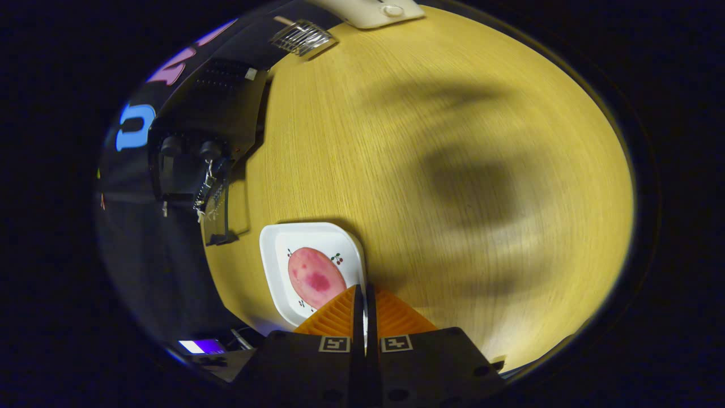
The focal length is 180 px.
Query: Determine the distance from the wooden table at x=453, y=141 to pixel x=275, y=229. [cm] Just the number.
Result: 21.0
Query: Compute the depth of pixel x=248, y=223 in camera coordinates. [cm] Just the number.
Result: 25.5
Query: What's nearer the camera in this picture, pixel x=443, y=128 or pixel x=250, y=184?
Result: pixel x=443, y=128
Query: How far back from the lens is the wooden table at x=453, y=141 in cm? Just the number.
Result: 12.4
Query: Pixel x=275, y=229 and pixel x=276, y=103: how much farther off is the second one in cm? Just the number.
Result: 3.8
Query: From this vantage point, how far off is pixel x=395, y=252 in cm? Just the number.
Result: 14.4
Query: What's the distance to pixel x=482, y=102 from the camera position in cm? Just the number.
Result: 10.8
